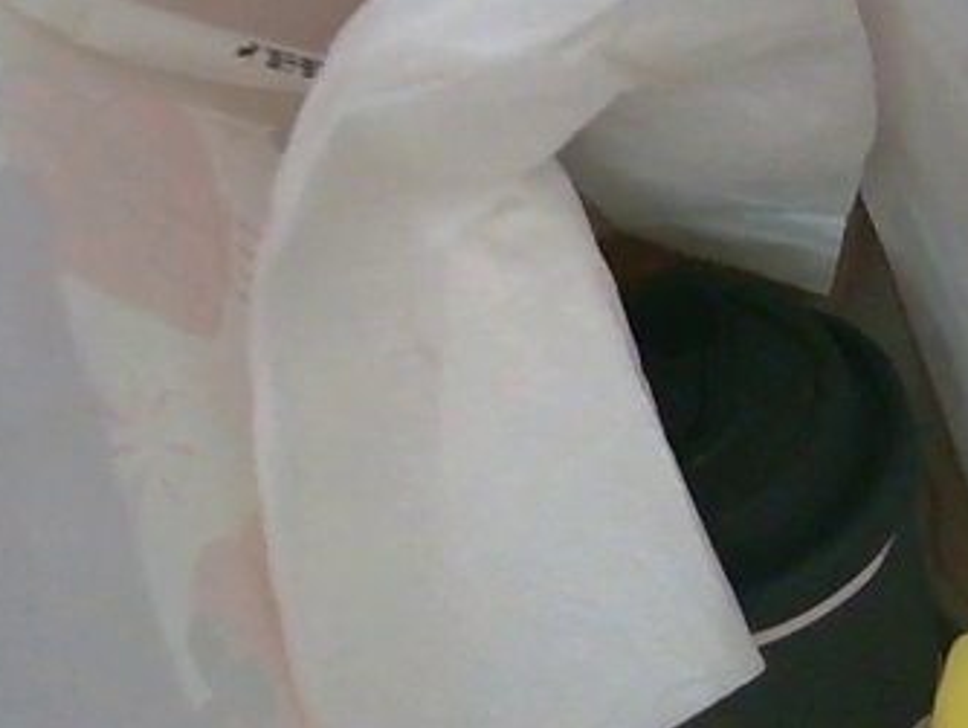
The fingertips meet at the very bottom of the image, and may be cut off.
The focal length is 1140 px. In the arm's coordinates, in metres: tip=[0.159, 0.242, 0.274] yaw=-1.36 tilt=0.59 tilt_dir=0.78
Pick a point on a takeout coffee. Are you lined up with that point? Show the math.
Takeout coffee: at (781, 503)
Where the gripper would land: (602, 521)
Gap right in the image ≈ 0.025 m
Gap up in the image ≈ -0.003 m
Image right, in the arm's axes = (cos(yaw), sin(yaw)) = (cos(-1.36), sin(-1.36)) = (0.209, -0.978)
Image up, in the arm's axes = (-sin(yaw), cos(yaw)) = (0.978, 0.209)
Move = gap right × image right + gap up × image up = 0.025 × (0.209, -0.978) + (-0.003) × (0.978, 0.209) = (0.002, -0.025) m
Target = tip + move = (0.159, 0.242) + (0.002, -0.025) = (0.161, 0.217) m
Length of the move = √(0.002² + (-0.025)²) = 0.025 m
Lined up (within 0.02 m)? 0.025 ≥ 0.02, so no
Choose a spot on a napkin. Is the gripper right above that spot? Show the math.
Napkin: at (485, 448)
Where the gripper would land: (602, 521)
Gap right in the image ≈ -0.018 m
Gap up in the image ≈ 0.011 m
Image right, in the arm's axes = (cos(yaw), sin(yaw)) = (cos(-1.36), sin(-1.36)) = (0.209, -0.978)
Image up, in the arm's axes = (-sin(yaw), cos(yaw)) = (0.978, 0.209)
Move = gap right × image right + gap up × image up = -0.018 × (0.209, -0.978) + 0.011 × (0.978, 0.209) = (0.007, 0.020) m
Target = tip + move = (0.159, 0.242) + (0.007, 0.020) = (0.166, 0.262) m
Length of the move = √(0.007² + 0.020²) = 0.021 m
Lined up (within 0.02 m)? 0.021 ≥ 0.02, so no
